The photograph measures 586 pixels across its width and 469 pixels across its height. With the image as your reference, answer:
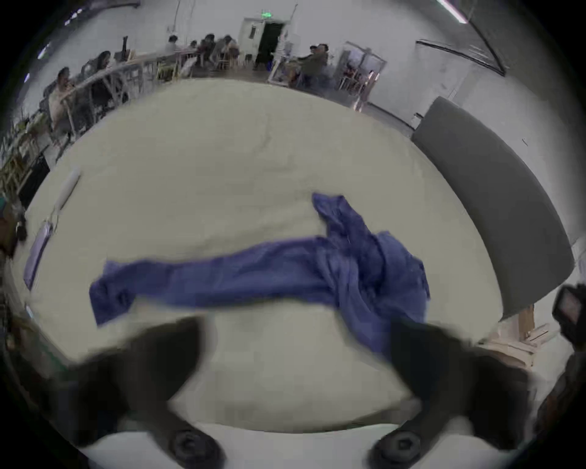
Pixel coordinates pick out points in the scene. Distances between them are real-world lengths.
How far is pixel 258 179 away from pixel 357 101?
680.1cm

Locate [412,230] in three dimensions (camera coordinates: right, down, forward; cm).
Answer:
(30.3, -1.2, 37.6)

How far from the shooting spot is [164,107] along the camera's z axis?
43.7cm

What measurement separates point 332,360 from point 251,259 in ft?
0.575

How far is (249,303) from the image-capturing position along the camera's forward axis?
0.200 meters

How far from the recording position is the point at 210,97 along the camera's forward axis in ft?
1.788

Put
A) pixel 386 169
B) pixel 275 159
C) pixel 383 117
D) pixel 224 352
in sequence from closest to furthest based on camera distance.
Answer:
pixel 224 352
pixel 275 159
pixel 386 169
pixel 383 117

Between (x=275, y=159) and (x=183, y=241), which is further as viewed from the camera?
(x=275, y=159)

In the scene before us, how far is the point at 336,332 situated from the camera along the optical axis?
0.680 feet

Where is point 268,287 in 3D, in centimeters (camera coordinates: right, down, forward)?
(-3.1, 6.6, 21.1)

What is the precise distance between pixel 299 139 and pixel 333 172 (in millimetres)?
159

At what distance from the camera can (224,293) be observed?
196 mm

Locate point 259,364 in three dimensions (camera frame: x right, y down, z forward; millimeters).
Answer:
(-39, 150, 164)

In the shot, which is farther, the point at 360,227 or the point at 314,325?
the point at 360,227

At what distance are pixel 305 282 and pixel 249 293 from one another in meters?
0.074

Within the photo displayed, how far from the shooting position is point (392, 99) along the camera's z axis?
4.829m

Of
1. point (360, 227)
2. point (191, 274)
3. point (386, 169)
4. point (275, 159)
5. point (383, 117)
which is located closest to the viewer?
point (191, 274)

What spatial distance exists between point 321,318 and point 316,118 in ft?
2.402

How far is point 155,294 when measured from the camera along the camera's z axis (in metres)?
0.167

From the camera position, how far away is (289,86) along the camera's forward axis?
3.124 m

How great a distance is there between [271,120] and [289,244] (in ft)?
1.528

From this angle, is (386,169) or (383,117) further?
(383,117)

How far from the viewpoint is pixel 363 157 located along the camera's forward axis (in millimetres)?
520
